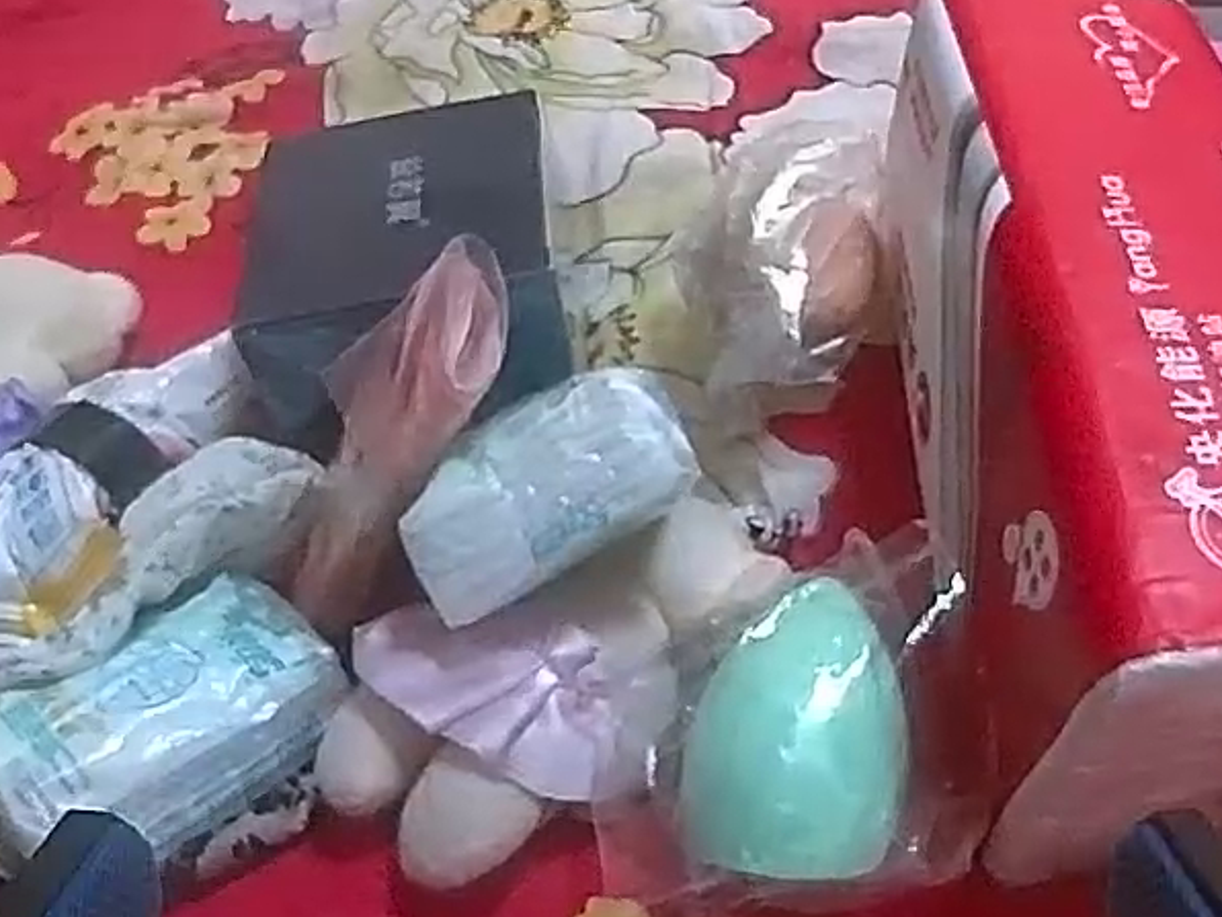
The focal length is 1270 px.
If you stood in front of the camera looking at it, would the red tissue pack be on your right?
No

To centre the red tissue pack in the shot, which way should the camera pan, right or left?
Right

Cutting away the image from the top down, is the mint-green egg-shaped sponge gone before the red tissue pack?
No

